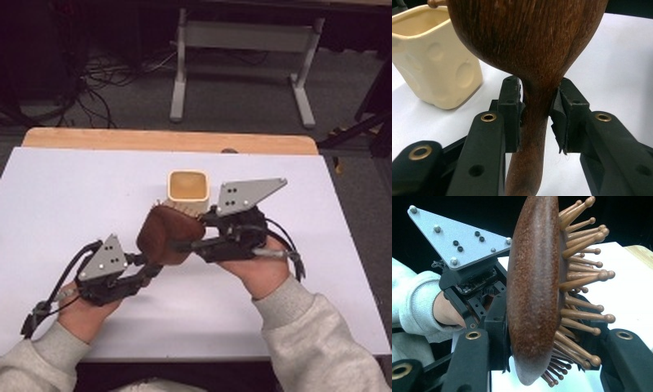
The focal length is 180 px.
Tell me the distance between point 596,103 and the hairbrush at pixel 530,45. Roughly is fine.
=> Around 194 millimeters, point to point.
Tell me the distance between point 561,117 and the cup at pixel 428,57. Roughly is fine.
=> Around 161 millimeters, point to point.
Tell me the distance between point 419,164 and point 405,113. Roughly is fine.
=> Around 237 millimeters, point to point.
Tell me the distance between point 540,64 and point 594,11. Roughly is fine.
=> Around 30 millimeters, point to point.
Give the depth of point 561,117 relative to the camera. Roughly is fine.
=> Point 561,117 sits about 83 millimeters away.
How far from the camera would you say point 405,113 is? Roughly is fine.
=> 251 millimeters, roughly.
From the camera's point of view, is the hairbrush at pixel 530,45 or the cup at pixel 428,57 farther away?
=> The cup is farther.
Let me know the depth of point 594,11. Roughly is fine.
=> I'd say 70 millimeters.
